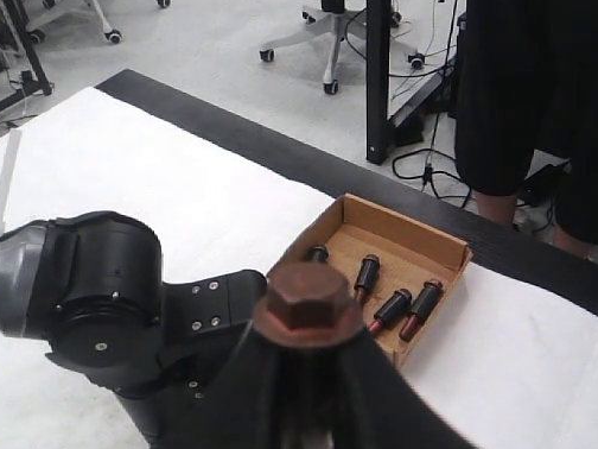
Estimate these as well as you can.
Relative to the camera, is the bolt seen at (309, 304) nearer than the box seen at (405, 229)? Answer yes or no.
Yes.

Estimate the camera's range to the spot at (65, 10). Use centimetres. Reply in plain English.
Along the camera's viewing axis, the spot at (65, 10) is 273 cm out.

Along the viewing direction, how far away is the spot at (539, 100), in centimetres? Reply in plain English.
The spot at (539, 100) appears at a camera distance of 102 cm.

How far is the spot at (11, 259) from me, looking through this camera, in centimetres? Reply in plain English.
In camera coordinates, the spot at (11, 259) has a depth of 32 cm.

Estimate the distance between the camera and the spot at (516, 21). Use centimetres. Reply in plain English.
The spot at (516, 21) sits 92 cm from the camera.

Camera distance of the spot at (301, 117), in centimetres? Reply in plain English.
The depth at the spot at (301, 117) is 206 cm.

